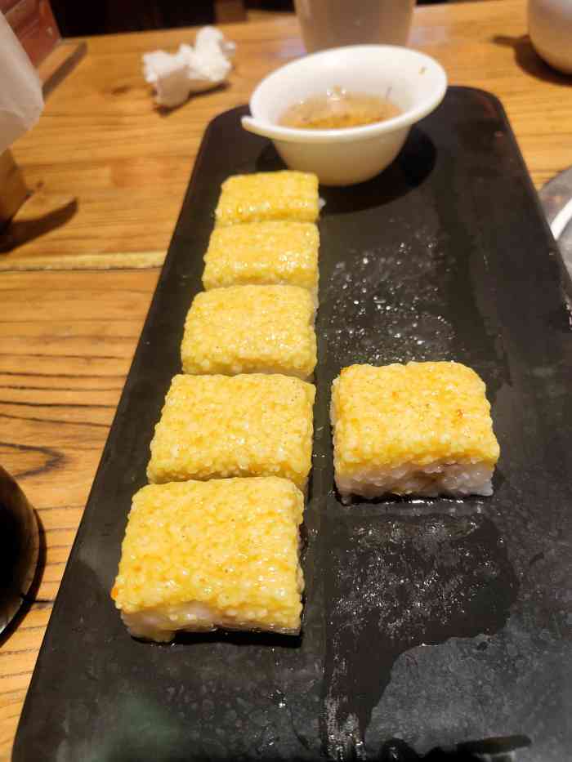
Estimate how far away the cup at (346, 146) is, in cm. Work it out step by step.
Opposite edges: (248, 101), (441, 101)
Actual size: about 8.7 cm
Apparent size = 441 - 248 = 193 px
Focal length: about 570 px
Depth = focal length * actual size / apparent size = 570 * 8.7 / 193 = 25.7 cm
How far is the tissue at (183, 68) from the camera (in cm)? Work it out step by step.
Opposite edges: (147, 85), (234, 45)
Actual size: about 5.9 cm
Apparent size = sqrt((234 - 147)^2 + (85 - 45)^2) = 96 px
Depth = focal length * actual size / apparent size = 570 * 5.9 / 96 = 35.0 cm
